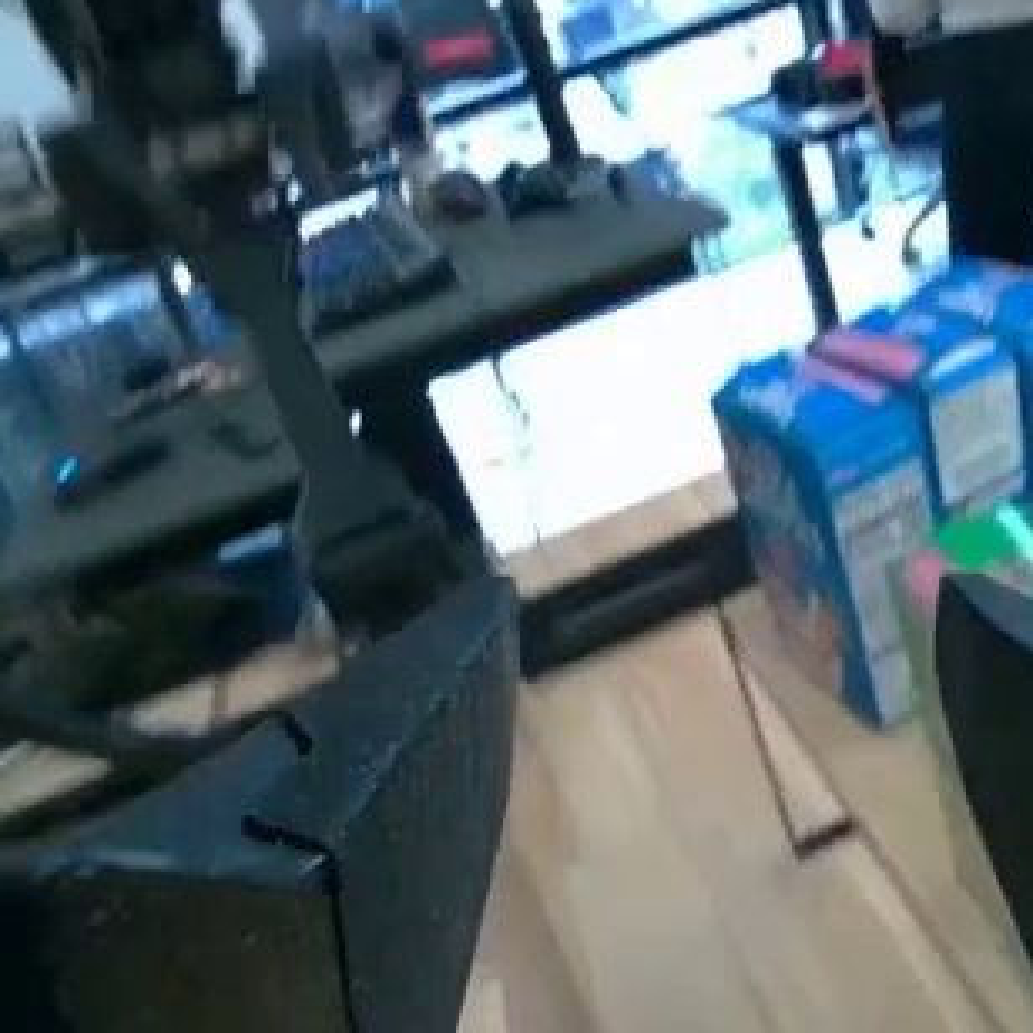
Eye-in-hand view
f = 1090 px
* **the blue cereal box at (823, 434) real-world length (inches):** 5
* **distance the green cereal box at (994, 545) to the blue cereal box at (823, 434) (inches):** 4
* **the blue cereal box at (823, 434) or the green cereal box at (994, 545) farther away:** blue cereal box
